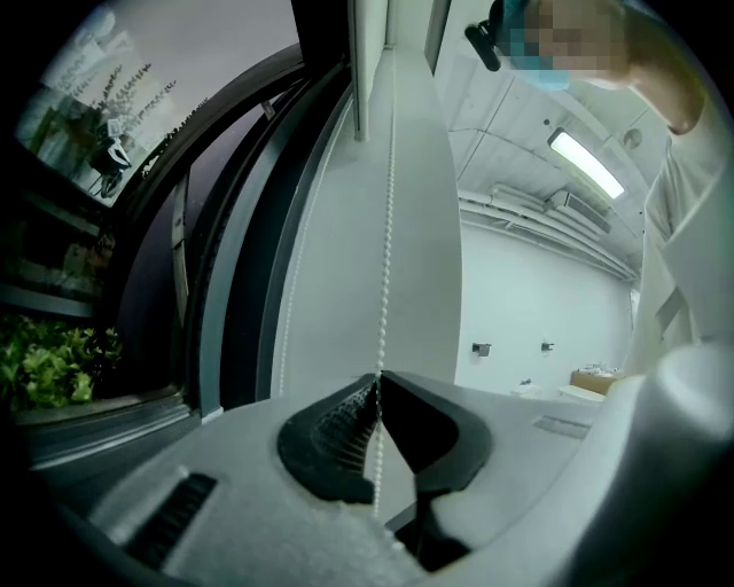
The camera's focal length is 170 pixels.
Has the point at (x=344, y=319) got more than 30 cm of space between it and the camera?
no

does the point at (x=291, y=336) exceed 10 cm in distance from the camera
yes

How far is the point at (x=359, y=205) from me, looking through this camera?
Its depth is about 22.1 cm.

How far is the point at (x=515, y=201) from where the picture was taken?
Roughly 135.2 cm.

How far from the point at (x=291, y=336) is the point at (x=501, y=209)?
~210.5 cm

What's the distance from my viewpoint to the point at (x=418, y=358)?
Its depth is about 19.0 cm.

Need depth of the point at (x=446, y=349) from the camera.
The camera is 19.1 cm from the point at (x=446, y=349).

